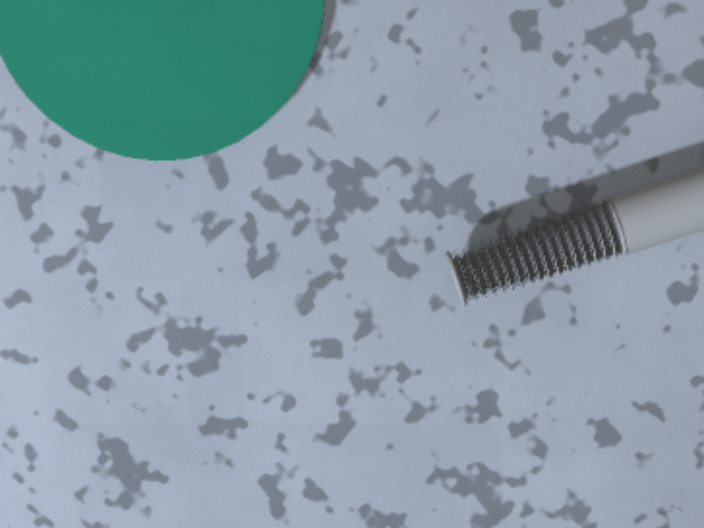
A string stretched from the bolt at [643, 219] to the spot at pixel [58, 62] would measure sixteen centimetres.
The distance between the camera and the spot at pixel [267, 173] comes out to twenty-nine centimetres.
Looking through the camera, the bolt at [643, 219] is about twenty-seven centimetres away.
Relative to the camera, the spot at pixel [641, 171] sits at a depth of twenty-nine centimetres.
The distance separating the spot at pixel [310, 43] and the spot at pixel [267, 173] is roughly four centimetres.
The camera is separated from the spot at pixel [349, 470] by thirty-one centimetres.
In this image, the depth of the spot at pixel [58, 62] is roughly twenty-eight centimetres.
